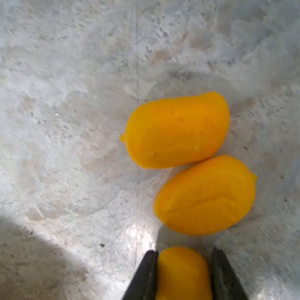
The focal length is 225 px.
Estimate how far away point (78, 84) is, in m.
0.100
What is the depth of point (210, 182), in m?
0.074
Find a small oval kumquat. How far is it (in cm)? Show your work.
Position in the image: (183, 286)
Opposite edges: (156, 291), (211, 291)
Apparent size = 211 - 156 = 55 px
Real size: about 1.9 cm
Distance = focal length * real size / apparent size = 225 * 1.9 / 55 = 7.8 cm
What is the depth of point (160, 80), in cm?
9.4
